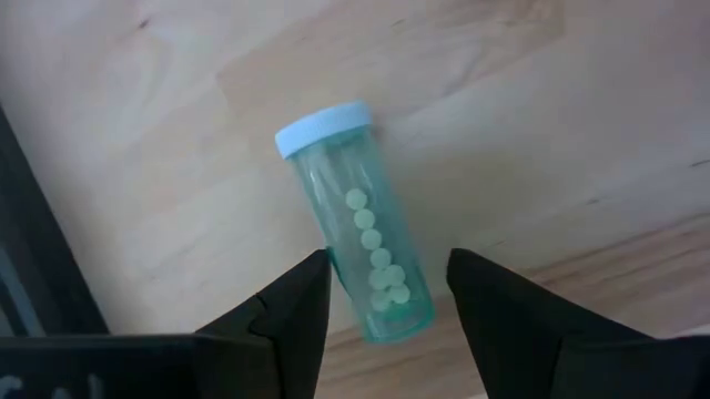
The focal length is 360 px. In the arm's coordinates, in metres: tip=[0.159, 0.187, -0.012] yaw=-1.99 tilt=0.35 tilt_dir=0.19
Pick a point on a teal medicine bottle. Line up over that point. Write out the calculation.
Teal medicine bottle: pixel (355, 222)
Where the gripper would land: (392, 265)
Offset right in the image ~ -0.009 m
Offset up in the image ~ 0.015 m
Image right, in the arm's axes = (cos(yaw), sin(yaw)) = (cos(-1.99), sin(-1.99)) = (-0.407, -0.913)
Image up, in the arm's axes = (-sin(yaw), cos(yaw)) = (0.913, -0.407)
Move = offset right * image right + offset up * image up = -0.009 * (-0.407, -0.913) + 0.015 * (0.913, -0.407) = (0.017, 0.002) m
New position = tip + move = (0.159, 0.187) + (0.017, 0.002) = (0.176, 0.189) m
Distance to move = sqrt(0.017**2 + 0.002**2) = 0.017 m
Lined up to begin with (within 0.02 m)? 0.017 < 0.02, so yes
